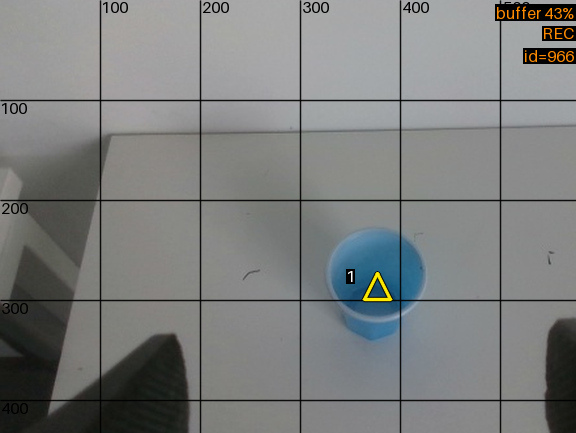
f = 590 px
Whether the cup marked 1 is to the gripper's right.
yes
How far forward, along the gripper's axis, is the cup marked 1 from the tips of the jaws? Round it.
0.33 m
